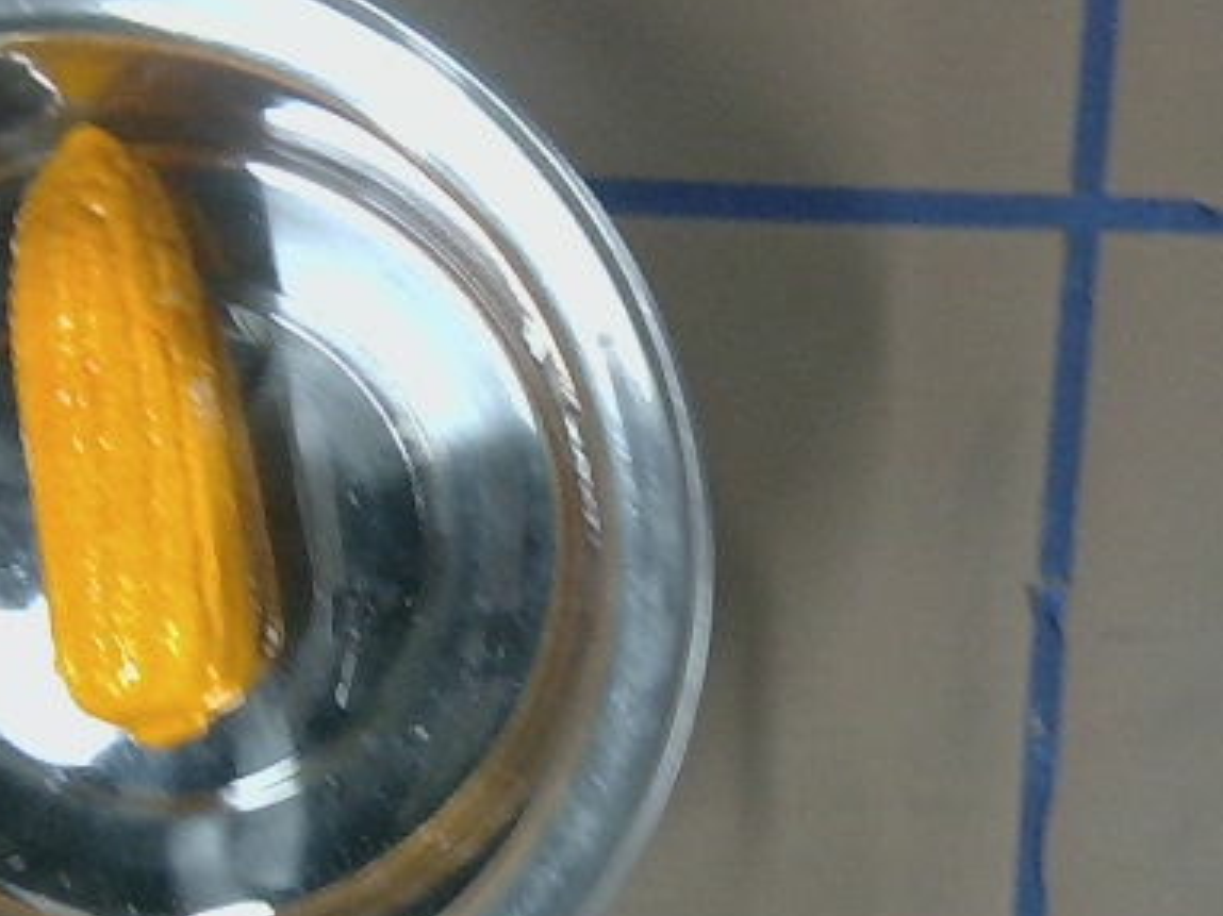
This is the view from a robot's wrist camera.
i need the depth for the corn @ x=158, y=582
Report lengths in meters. 0.313 m
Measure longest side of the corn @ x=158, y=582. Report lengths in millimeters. 135 mm
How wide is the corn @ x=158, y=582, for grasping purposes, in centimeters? 4.5 cm
